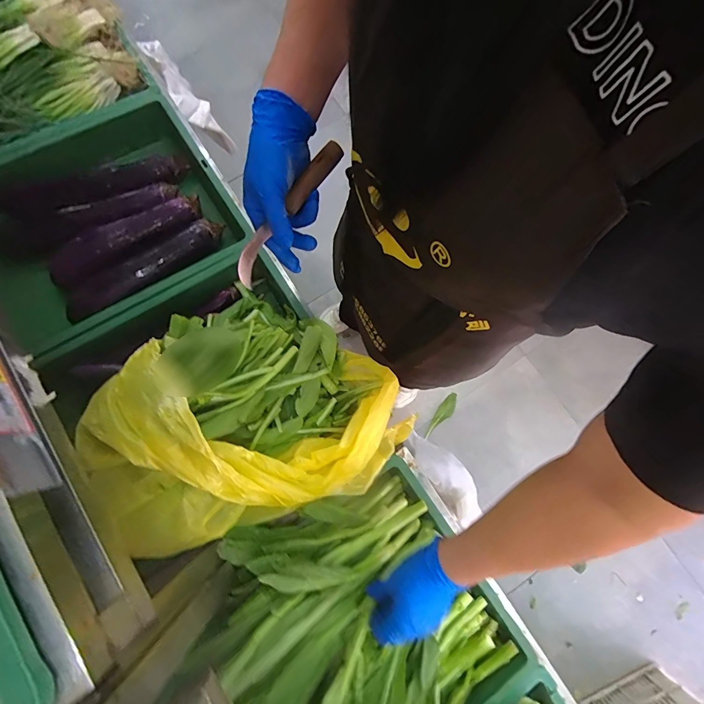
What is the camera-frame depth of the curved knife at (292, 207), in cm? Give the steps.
Edges: (336, 142), (239, 280)
True size across the view ≈ 18.7 cm
Size in the image = √((336 - 239)² + (280 - 142)²) = 169 px
Focal length ≈ 360 px
Depth = focal length · true size / size in the image = 360 · 18.7 / 169 = 39.8 cm
